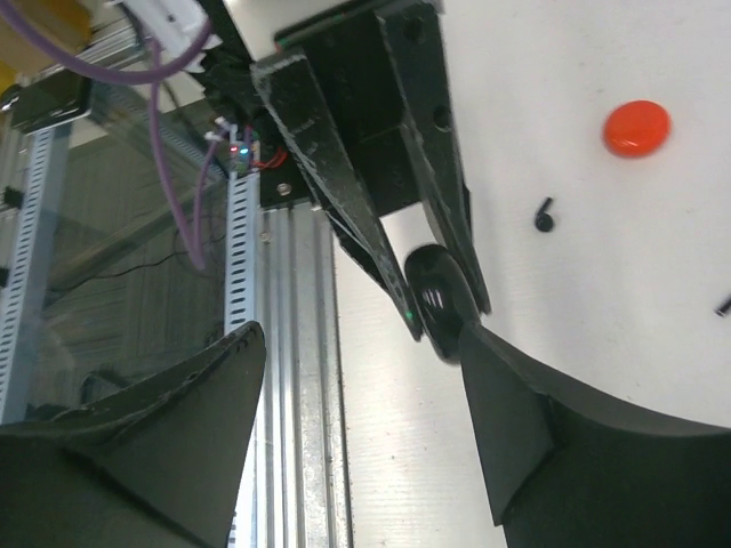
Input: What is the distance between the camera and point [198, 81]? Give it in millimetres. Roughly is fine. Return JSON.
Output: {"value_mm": 392}
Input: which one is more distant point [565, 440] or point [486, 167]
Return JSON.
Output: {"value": "point [486, 167]"}
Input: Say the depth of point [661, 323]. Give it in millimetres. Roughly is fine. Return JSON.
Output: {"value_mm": 334}
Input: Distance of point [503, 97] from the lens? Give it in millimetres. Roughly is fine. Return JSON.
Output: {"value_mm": 434}
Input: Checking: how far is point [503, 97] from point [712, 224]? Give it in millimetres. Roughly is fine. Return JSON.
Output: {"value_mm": 212}
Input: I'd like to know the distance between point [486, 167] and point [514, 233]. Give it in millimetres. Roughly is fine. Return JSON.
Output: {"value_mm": 73}
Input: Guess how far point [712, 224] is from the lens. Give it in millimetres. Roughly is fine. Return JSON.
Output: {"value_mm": 341}
